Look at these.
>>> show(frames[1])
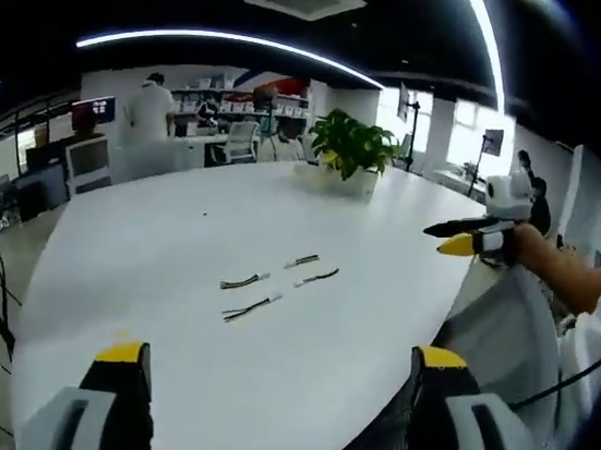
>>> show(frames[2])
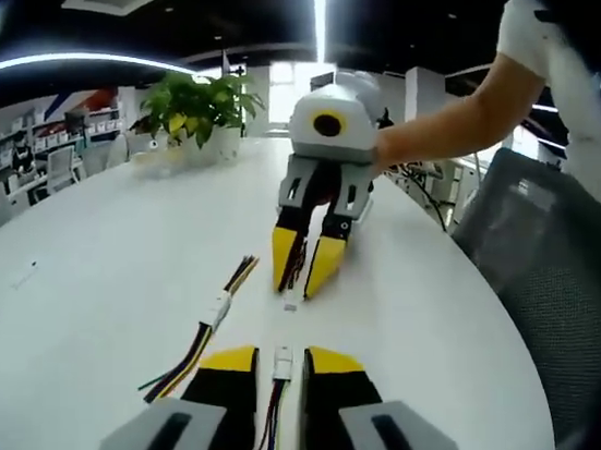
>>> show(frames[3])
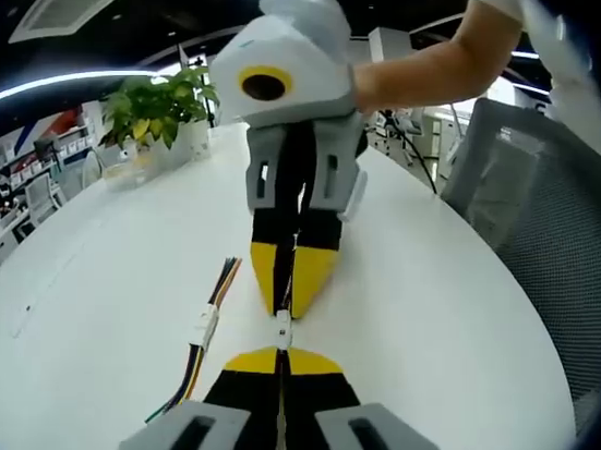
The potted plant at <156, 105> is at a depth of 460 millimetres.
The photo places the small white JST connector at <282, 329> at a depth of 141 millimetres.
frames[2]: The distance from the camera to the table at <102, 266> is 182 millimetres.
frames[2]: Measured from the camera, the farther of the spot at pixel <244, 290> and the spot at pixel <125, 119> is the spot at pixel <125, 119>.
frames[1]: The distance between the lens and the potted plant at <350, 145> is 800 millimetres.
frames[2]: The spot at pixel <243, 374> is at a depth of 71 millimetres.
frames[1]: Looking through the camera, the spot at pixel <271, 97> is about 3997 millimetres away.
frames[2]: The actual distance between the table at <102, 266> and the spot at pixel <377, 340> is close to 278 millimetres.
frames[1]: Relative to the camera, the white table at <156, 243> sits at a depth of 437 millimetres.
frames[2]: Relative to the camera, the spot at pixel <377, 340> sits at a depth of 140 millimetres.
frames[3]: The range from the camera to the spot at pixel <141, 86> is 424 millimetres.
